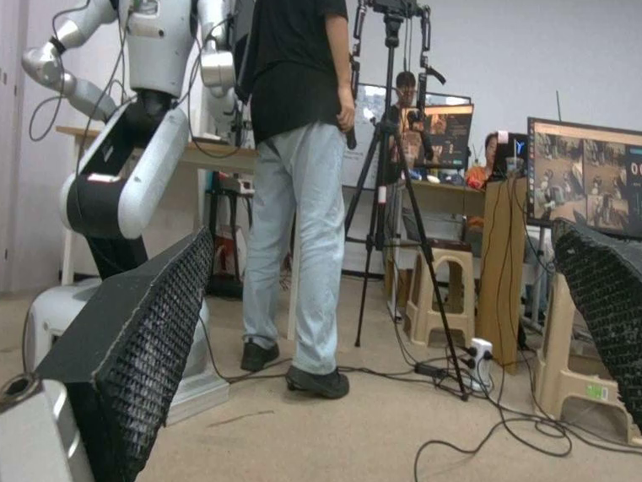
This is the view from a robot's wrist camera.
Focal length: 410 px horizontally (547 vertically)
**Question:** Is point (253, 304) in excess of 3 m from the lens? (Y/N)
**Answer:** N

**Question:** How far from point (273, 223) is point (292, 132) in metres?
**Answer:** 0.29 m

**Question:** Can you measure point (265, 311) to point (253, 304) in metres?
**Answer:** 0.05 m

